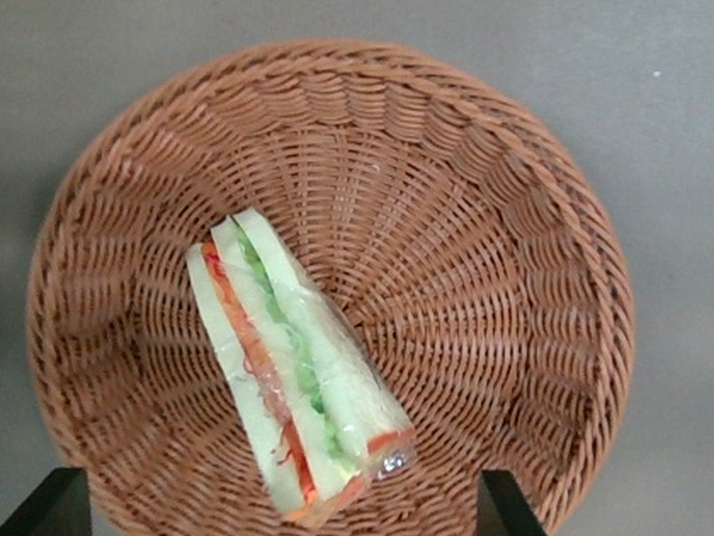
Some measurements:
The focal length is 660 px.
Teleop check — nudging the hand 0.22m forward, would it still be short of the sandwich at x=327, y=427? True or false?

False

How far sideways, vertically and forward or back is the basket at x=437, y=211 from the tool tip? Roughly is fine.

Right 0.06m, up 0.05m, forward 0.19m

Please check if the fingers are aligned to the sandwich within 0.05m. True or false?

True

